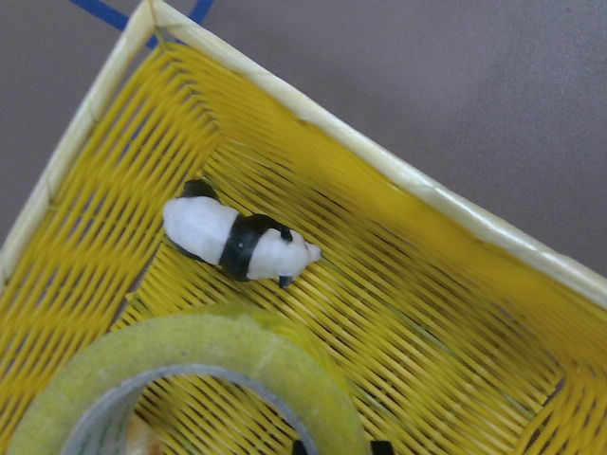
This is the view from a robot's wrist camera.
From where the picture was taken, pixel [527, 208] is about 8.8 inches away.
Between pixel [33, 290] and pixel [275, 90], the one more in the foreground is pixel [275, 90].
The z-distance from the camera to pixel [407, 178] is 6.6 inches.
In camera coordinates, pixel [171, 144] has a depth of 9.3 inches.
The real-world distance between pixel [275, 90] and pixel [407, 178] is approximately 2.6 inches.
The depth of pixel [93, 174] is 8.6 inches.
